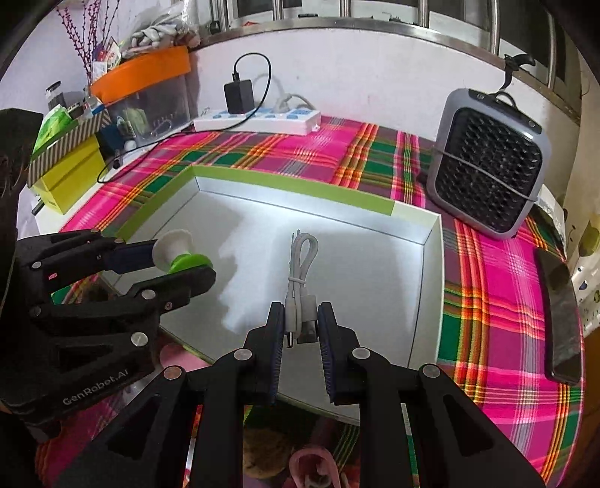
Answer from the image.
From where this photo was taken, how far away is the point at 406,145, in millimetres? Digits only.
320
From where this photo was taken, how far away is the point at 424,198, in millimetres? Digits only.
220
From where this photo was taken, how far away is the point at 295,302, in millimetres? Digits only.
119
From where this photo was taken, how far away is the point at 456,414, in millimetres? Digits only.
45
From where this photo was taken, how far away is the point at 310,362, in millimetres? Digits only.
123
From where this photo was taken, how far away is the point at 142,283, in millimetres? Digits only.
95
